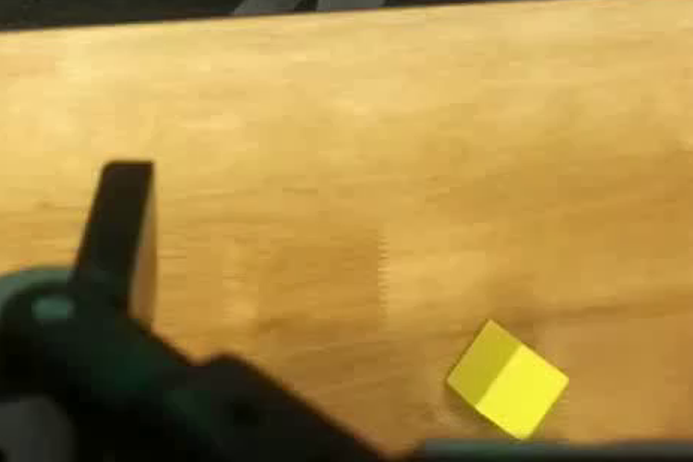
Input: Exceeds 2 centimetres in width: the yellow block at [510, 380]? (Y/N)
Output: Y.
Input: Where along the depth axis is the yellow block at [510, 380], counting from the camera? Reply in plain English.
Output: That's 46.2 centimetres.
